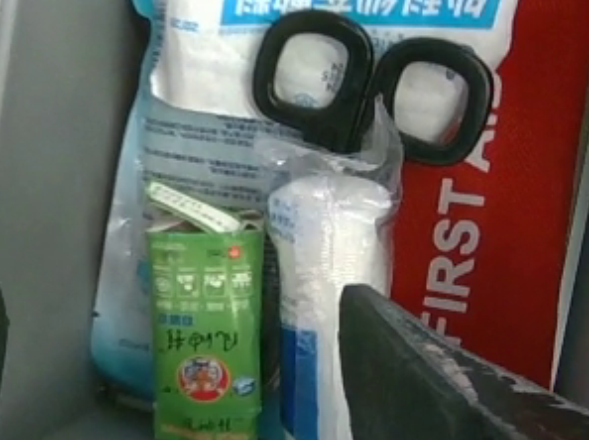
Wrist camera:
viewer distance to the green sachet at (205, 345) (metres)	0.218
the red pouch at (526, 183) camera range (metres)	0.233
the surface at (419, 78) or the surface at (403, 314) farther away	surface at (419, 78)
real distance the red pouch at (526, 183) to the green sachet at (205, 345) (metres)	0.103
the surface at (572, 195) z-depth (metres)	0.238
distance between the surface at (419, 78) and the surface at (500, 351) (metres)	0.087
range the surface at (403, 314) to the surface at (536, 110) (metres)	0.123
